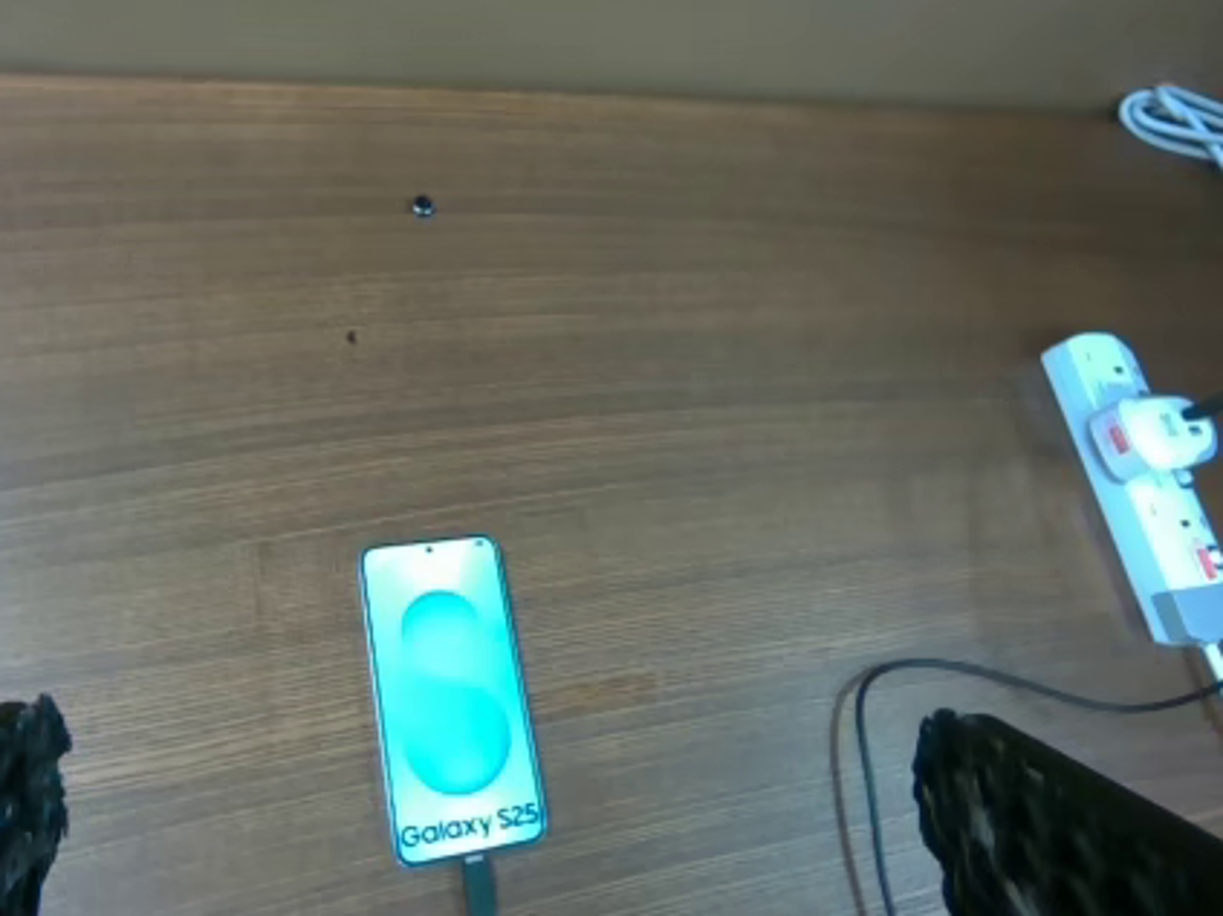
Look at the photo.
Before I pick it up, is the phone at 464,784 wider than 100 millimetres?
No
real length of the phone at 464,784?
The physical length of the phone at 464,784 comes to roughly 141 millimetres.
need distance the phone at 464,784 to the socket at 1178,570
Straight-line distance, the phone at 464,784 to the socket at 1178,570: 460 millimetres.
